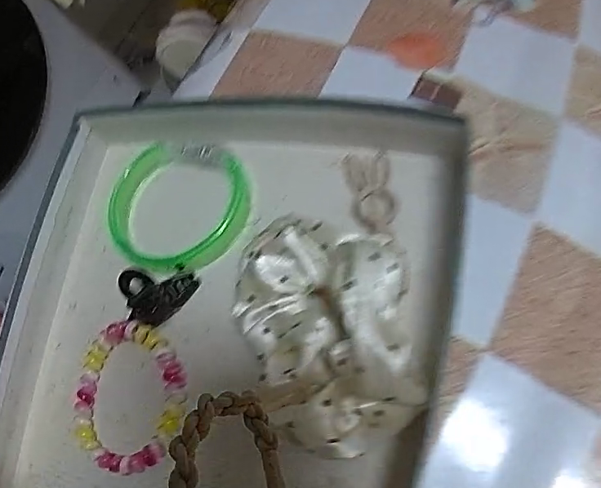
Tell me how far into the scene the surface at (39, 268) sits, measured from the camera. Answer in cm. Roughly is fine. Approximately 25 centimeters.
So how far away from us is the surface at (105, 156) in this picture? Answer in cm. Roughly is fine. About 29 centimeters from the camera.
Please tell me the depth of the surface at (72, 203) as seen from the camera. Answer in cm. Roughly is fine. Depth: 27 centimeters.
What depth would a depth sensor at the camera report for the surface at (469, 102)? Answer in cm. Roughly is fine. The depth is 25 centimeters.
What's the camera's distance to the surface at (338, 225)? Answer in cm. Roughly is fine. Close to 24 centimeters.
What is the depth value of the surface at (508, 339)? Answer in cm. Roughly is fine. Its depth is about 20 centimeters.
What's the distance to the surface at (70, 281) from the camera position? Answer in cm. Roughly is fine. The surface at (70, 281) sits about 27 centimeters away.
